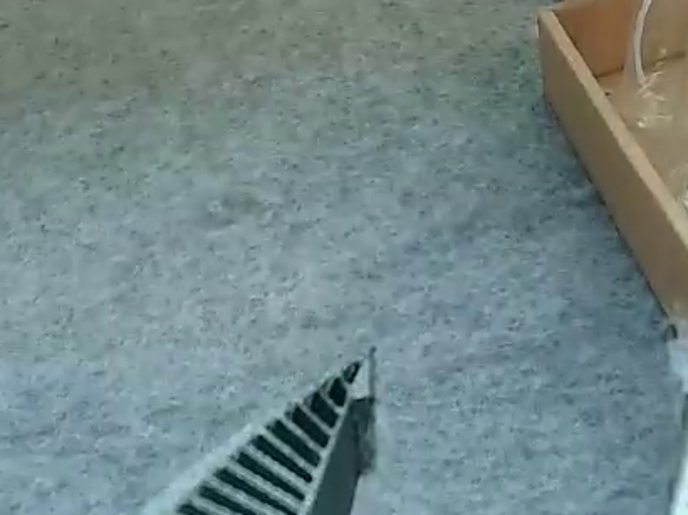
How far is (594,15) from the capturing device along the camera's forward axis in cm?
29.2

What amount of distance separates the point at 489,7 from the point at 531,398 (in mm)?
207

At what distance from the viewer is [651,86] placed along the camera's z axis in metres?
0.31

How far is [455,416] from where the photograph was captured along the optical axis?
0.24 m

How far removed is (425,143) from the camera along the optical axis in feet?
1.03

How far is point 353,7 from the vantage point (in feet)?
1.26

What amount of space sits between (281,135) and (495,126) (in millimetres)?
94

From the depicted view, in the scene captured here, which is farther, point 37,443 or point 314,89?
point 314,89

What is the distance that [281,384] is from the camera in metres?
0.26

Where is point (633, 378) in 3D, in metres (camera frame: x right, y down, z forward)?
(0.092, 0.038, 0.235)

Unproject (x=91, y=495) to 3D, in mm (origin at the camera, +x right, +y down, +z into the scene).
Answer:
(-80, 76, 249)

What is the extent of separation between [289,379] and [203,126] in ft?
0.47

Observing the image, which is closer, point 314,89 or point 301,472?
point 301,472

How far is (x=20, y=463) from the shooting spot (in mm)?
262

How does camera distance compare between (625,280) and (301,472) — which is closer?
(301,472)

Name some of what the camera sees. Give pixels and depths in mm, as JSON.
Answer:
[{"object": "grey carpet", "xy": [198, 198], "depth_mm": 322}]

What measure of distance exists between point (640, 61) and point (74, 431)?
25.9 centimetres

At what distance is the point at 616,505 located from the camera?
0.21 metres
